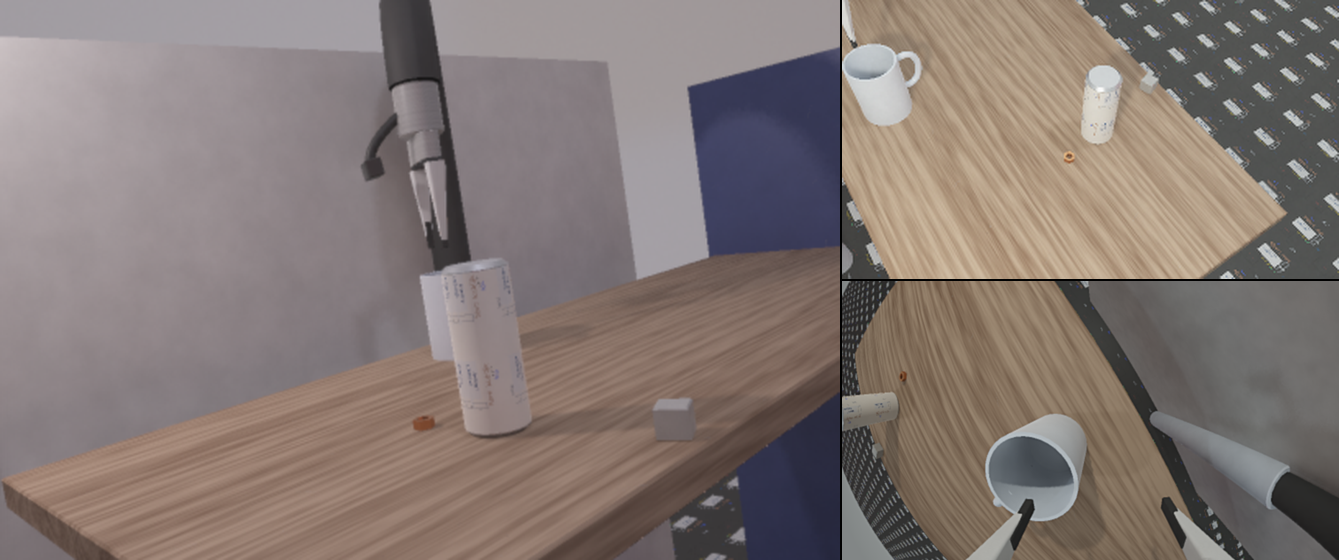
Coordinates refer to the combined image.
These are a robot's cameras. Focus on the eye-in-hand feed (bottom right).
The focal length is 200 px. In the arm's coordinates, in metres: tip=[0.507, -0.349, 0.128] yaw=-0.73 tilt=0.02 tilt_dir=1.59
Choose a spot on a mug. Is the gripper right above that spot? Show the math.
Mug: pixel (1038, 466)
Going straight down, the gripper lands at: (1098, 444)
Offset right in the image ≈ -0.076 m
Offset up in the image ≈ -0.025 m
Image right, in the arm's axes = (cos(yaw), sin(yaw)) = (cos(-0.73), sin(-0.73)) = (0.745, -0.667)
Image up, in the arm's axes = (-sin(yaw), cos(yaw)) = (0.667, 0.745)
Move = offset right × image right + offset up × image up = -0.076 × (0.745, -0.667) + (-0.025) × (0.667, 0.745) = (-0.073, 0.032) m
Target = tip + move = (0.507, -0.349) + (-0.073, 0.032) = (0.434, -0.317) m
Length of the move = √((-0.073)² + 0.032²) = 0.080 m
Lined up (within 0.02 m)? 0.080 ≥ 0.02, so no
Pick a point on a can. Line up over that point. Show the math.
Can: pixel (879, 409)
Going straight down, the gripper lands at: (1098, 444)
Offset right in the image ≈ -0.369 m
Offset up in the image ≈ 0.059 m
Image right, in the arm's axes = (cos(yaw), sin(yaw)) = (cos(-0.73), sin(-0.73)) = (0.745, -0.667)
Image up, in the arm's axes = (-sin(yaw), cos(yaw)) = (0.667, 0.745)
Move = offset right × image right + offset up × image up = -0.369 × (0.745, -0.667) + 0.059 × (0.667, 0.745) = (-0.236, 0.290) m
Target = tip + move = (0.507, -0.349) + (-0.236, 0.290) = (0.271, -0.059) m
Length of the move = √((-0.236)² + 0.290²) = 0.374 m
Lined up to begin with (within 0.02 m)? 0.374 ≥ 0.02, so no
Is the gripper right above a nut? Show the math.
Nut: pixel (902, 376)
Going straight down, the gripper lands at: (1098, 444)
Offset right in the image ≈ -0.351 m
Offset up in the image ≈ 0.115 m
Image right, in the arm's axes = (cos(yaw), sin(yaw)) = (cos(-0.73), sin(-0.73)) = (0.745, -0.667)
Image up, in the arm's axes = (-sin(yaw), cos(yaw)) = (0.667, 0.745)
Move = offset right × image right + offset up × image up = -0.351 × (0.745, -0.667) + 0.115 × (0.667, 0.745) = (-0.185, 0.320) m
Target = tip + move = (0.507, -0.349) + (-0.185, 0.320) = (0.322, -0.029) m
Length of the move = √((-0.185)² + 0.320²) = 0.370 m
Lined up (within 0.02 m)? 0.370 ≥ 0.02, so no
